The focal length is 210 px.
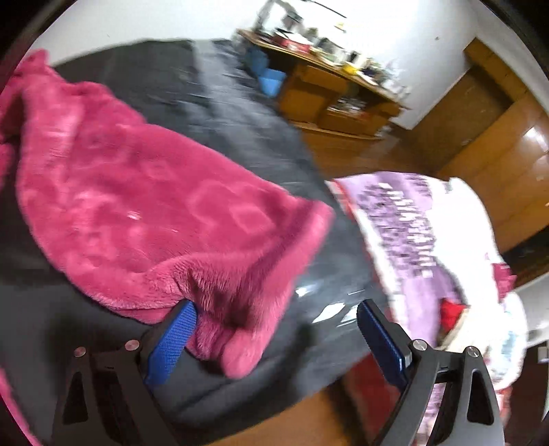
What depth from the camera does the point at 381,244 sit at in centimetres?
55.5

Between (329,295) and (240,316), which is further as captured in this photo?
(329,295)

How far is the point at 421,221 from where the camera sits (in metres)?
0.664

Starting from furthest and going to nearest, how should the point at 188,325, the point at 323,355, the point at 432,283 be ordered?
the point at 432,283, the point at 323,355, the point at 188,325

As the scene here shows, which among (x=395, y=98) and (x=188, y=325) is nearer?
(x=188, y=325)

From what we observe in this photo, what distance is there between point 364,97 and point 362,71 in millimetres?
259

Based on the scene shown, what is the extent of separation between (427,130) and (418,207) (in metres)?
2.829

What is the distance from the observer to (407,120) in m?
2.288

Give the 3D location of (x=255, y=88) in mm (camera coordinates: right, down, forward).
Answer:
(-31, -215, 253)

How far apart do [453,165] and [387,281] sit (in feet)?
9.301

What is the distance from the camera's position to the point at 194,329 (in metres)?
0.100

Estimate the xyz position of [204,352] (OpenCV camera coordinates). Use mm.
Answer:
(-40, 64, 100)

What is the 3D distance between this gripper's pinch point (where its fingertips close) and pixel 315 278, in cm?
3.5

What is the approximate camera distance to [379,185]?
0.656m

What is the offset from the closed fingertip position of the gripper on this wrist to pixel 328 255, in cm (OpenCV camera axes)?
(3.9, -2.2, 3.4)

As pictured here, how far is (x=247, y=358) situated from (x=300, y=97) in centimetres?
149.6

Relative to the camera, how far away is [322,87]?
1.146m

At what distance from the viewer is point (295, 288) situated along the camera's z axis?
5.63 inches

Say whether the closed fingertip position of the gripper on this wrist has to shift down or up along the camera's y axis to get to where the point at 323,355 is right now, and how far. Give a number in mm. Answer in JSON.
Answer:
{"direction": "down", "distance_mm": 46}

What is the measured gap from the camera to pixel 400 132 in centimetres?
253.1

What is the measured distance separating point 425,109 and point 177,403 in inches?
141.64

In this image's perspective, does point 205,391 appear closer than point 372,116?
Yes

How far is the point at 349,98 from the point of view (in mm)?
1428

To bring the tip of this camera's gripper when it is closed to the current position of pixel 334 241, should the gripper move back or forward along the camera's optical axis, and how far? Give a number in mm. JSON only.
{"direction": "forward", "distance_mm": 42}

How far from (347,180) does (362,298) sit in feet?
1.740

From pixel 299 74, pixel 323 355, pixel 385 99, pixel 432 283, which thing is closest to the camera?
pixel 323 355

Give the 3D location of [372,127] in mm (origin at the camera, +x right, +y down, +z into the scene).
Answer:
(916, -1051, 1705)
